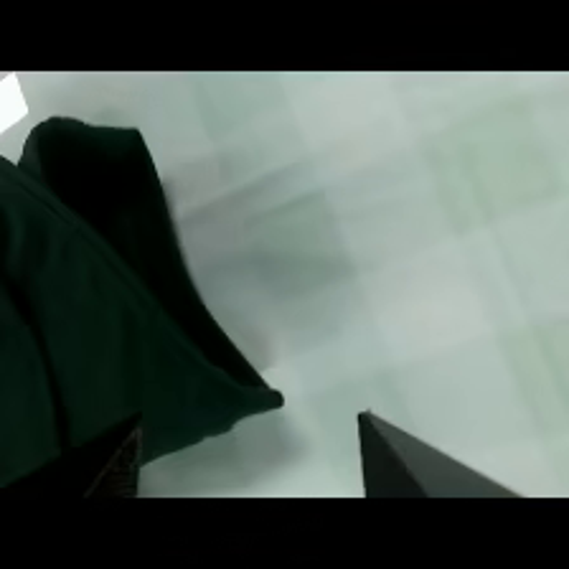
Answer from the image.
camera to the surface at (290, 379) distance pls 25 centimeters
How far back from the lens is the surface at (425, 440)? 23 centimeters
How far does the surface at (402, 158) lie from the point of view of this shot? 23 centimeters
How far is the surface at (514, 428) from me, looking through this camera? 21 centimeters
